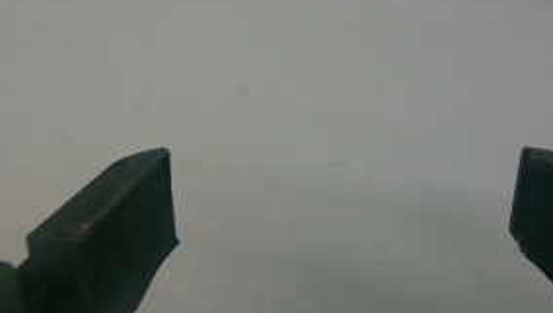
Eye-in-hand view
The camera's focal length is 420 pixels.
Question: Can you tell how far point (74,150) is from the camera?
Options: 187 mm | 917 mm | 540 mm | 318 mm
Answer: 187 mm

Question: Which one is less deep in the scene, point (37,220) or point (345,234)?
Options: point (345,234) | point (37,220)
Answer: point (345,234)

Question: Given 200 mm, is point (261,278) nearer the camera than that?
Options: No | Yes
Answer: Yes

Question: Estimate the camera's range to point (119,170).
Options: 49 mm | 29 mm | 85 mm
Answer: 85 mm

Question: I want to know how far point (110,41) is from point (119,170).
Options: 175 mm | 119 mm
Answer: 175 mm

